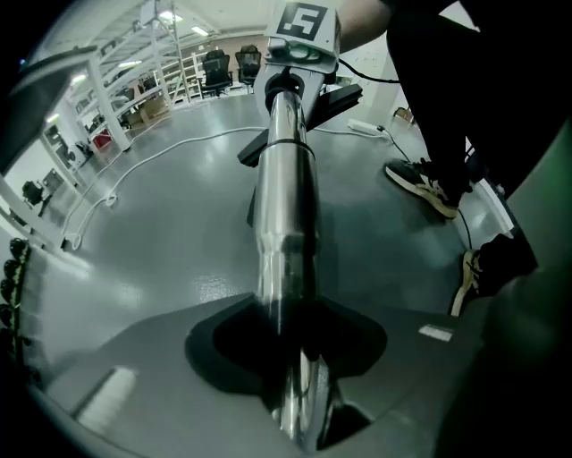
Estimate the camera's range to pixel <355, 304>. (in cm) Close to 17.4 cm.
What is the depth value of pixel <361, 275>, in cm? Estimated at 19.8 cm.
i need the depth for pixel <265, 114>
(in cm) About 59.4 cm.
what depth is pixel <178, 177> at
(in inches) Somewhere near 12.1 in.
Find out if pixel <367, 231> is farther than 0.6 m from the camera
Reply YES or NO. NO
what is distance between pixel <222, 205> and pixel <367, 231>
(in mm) ~298 mm
